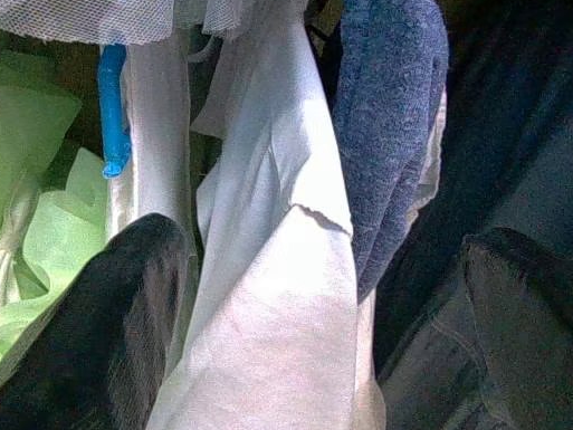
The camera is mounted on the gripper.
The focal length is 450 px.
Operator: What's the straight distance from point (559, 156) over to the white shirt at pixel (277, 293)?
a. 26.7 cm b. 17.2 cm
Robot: a. 26.7 cm
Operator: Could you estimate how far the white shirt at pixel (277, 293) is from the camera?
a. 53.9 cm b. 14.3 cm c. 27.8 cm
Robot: b. 14.3 cm
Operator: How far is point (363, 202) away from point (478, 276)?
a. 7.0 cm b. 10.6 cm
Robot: a. 7.0 cm
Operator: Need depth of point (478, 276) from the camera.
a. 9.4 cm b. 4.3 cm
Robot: a. 9.4 cm
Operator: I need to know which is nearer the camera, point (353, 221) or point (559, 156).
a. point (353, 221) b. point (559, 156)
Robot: a. point (353, 221)
